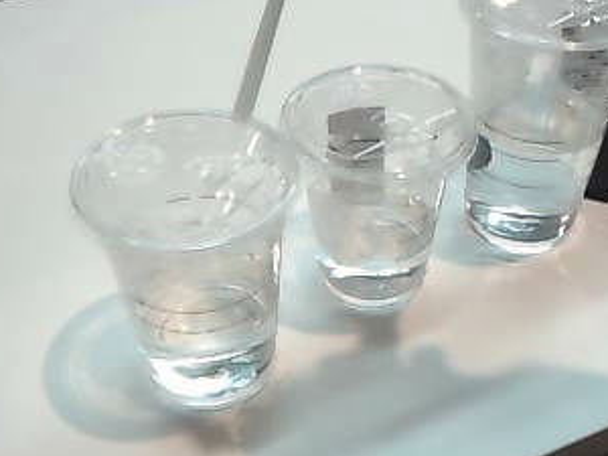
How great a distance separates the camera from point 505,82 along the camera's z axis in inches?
17.86

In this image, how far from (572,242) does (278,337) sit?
0.605 ft

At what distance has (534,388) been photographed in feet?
1.493

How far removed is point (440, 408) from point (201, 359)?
0.121m

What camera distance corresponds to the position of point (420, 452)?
0.429 meters

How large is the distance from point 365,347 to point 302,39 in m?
0.309

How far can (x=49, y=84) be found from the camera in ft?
2.183

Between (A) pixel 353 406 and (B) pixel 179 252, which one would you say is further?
(A) pixel 353 406

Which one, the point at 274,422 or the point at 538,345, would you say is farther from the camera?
the point at 538,345

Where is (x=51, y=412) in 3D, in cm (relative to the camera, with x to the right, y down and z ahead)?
(-12.2, 9.0, 45.1)

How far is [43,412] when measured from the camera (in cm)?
45.2

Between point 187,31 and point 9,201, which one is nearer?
point 9,201

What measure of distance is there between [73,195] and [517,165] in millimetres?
232

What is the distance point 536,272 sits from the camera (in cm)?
51.5

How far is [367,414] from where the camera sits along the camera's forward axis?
0.446 metres

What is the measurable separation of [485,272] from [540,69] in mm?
128

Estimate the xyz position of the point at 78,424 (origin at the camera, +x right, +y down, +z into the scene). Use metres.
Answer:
(-0.108, 0.095, 0.446)

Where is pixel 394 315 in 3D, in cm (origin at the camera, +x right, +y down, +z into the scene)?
(4.9, 4.7, 49.3)

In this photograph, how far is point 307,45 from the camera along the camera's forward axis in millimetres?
698

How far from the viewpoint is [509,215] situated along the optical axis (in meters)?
0.510

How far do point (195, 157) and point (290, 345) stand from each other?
0.420 ft

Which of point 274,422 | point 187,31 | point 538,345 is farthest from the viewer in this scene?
point 187,31

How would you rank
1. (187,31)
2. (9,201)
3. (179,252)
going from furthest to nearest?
(187,31), (9,201), (179,252)
